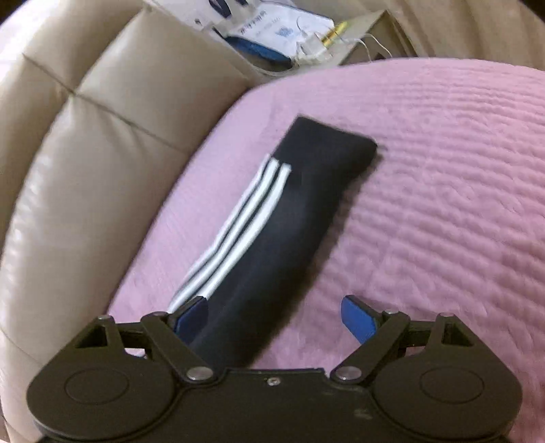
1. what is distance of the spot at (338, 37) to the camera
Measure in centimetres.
The camera depth at the spot at (338, 37) is 49.1 cm.
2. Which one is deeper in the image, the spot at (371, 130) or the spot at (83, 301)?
In terms of distance to the camera, between the spot at (83, 301) and the spot at (371, 130) the larger belongs to the spot at (83, 301).
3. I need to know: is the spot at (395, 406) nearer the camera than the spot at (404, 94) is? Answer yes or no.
Yes
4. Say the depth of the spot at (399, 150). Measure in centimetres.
Looking through the camera, the spot at (399, 150) is about 17.0 cm away.
